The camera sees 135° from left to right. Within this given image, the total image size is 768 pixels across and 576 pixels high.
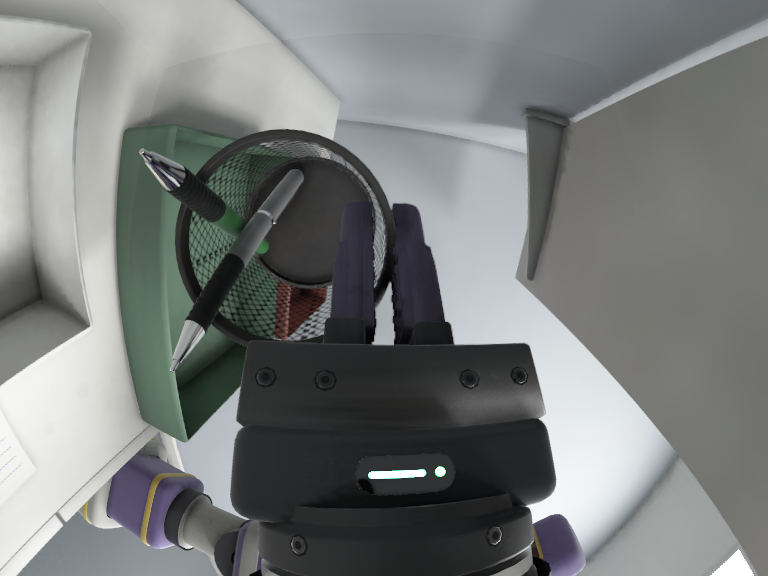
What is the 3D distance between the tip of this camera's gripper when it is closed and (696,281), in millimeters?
222

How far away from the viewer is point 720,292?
0.127m

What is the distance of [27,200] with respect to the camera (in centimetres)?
10.0

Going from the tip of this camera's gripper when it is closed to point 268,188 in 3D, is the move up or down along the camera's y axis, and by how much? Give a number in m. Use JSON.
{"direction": "up", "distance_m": 0.034}

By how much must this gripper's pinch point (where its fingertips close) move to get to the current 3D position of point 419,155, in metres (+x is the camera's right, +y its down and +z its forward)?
(0.096, -0.324, 0.683)

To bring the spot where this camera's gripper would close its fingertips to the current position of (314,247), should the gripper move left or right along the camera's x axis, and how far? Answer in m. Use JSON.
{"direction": "left", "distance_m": 0.043}

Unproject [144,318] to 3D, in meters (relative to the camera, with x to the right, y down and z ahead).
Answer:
(-0.179, 0.023, 0.197)

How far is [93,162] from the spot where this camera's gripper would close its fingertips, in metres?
0.206

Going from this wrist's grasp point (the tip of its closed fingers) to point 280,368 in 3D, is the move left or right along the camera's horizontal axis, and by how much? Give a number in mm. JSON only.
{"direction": "left", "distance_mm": 21}

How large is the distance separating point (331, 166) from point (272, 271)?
7.6cm

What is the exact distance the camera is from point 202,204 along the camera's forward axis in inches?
3.58

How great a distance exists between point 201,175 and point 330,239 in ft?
0.360

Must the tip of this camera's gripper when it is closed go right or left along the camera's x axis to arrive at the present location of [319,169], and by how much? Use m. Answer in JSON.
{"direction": "left", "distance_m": 0.038}

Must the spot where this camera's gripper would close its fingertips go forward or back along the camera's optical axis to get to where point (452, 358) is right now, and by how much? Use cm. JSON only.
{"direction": "back", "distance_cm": 5.6}

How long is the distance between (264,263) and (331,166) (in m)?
0.074

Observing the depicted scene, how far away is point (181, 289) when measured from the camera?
280 millimetres

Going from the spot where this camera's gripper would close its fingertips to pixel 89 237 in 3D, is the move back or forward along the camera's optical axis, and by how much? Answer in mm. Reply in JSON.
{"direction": "forward", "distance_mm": 33}

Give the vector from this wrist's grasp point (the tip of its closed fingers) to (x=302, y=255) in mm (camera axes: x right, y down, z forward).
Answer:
(-51, 7, 75)

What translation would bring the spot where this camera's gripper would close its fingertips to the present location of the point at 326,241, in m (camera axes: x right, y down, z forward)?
(-0.035, -0.001, 0.074)

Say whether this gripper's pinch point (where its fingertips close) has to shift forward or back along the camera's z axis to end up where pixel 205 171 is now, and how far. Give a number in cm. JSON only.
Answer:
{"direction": "back", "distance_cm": 3.2}
